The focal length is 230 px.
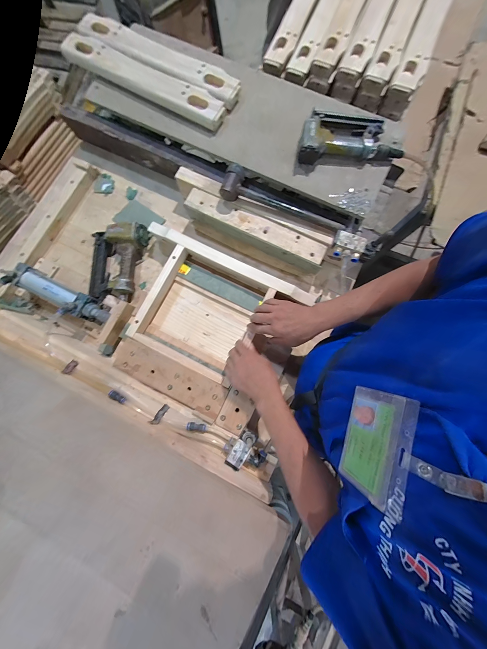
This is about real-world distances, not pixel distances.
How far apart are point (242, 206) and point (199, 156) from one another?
185 millimetres

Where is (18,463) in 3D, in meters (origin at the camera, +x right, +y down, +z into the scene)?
(-0.432, 0.267, 0.432)

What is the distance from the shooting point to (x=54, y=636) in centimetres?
37.3

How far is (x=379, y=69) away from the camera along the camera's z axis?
22.85 inches

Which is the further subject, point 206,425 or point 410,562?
point 206,425

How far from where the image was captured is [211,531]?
1.343 feet

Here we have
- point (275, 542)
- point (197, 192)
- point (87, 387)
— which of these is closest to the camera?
point (275, 542)

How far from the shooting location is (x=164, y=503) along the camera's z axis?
0.418 meters

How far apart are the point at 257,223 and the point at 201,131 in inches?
11.13

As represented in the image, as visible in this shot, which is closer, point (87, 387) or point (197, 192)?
point (87, 387)

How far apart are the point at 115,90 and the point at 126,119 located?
0.073 m

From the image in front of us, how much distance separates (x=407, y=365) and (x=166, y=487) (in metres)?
0.452

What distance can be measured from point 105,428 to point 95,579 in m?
0.248

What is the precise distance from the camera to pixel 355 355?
1.188ft

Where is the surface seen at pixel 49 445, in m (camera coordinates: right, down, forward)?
(-0.375, 0.234, 0.436)

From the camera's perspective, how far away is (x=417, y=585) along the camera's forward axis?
0.169 metres

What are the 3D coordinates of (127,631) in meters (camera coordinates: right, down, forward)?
(-0.202, 0.533, 0.390)

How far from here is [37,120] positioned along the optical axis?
50.64 inches

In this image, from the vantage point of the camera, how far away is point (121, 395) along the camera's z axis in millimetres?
515

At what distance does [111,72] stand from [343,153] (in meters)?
0.671

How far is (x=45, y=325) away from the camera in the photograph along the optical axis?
62.7 cm

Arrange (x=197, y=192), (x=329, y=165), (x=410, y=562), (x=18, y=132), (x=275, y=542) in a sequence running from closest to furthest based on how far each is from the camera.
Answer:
(x=410, y=562)
(x=275, y=542)
(x=329, y=165)
(x=197, y=192)
(x=18, y=132)

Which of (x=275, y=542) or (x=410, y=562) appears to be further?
(x=275, y=542)
